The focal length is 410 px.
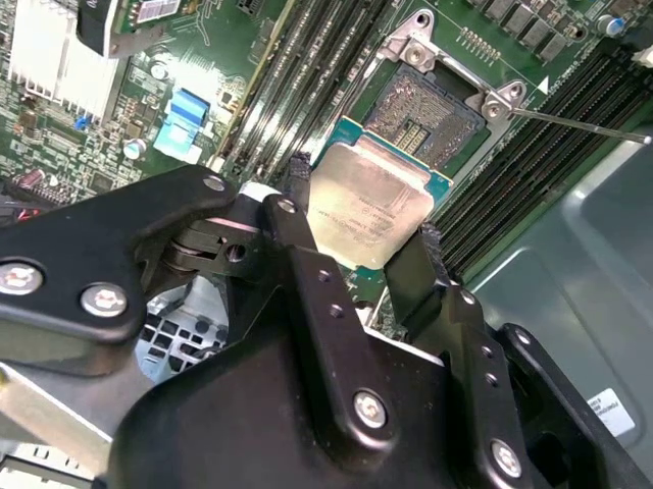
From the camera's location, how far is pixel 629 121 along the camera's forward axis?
7.71 inches

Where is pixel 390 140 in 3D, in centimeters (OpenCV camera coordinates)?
(3.3, -5.2, 20.5)

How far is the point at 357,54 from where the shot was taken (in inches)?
7.21

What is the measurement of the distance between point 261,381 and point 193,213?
45 mm

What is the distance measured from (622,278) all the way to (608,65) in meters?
0.096

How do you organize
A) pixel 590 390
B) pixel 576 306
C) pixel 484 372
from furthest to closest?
pixel 576 306 → pixel 590 390 → pixel 484 372

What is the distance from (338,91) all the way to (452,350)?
14.0 centimetres

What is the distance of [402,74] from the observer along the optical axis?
0.611ft

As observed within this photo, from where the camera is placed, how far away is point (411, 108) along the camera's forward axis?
7.69 inches

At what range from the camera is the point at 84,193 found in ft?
0.768

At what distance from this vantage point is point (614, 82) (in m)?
0.185

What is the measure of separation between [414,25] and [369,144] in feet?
0.253

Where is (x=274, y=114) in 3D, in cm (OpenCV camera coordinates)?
(-2.4, -6.3, 19.9)

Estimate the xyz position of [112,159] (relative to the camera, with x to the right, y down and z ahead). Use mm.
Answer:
(-117, -46, 221)

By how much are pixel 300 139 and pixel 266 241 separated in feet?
0.383

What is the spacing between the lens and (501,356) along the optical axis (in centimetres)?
9.5

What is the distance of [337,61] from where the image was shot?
185mm

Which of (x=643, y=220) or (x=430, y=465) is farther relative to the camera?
(x=643, y=220)

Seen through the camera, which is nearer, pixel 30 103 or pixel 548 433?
pixel 548 433

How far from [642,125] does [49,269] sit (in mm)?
247

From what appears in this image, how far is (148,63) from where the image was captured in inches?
7.54

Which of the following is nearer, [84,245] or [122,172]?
[84,245]

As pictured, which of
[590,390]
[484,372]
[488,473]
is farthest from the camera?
[590,390]
